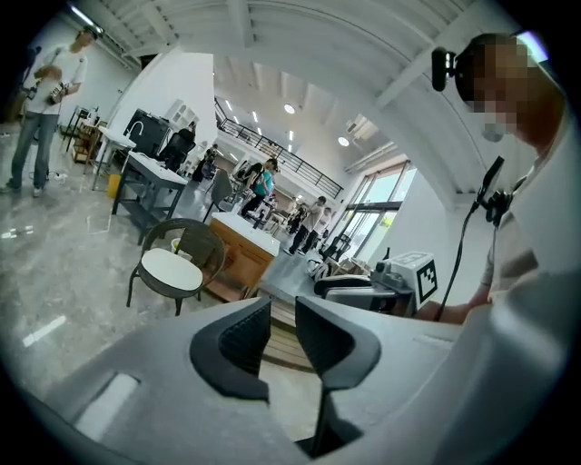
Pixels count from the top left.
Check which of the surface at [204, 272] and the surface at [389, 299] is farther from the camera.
the surface at [204, 272]
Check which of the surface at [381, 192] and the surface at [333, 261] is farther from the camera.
the surface at [381, 192]
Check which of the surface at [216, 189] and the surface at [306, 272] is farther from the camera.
the surface at [306, 272]
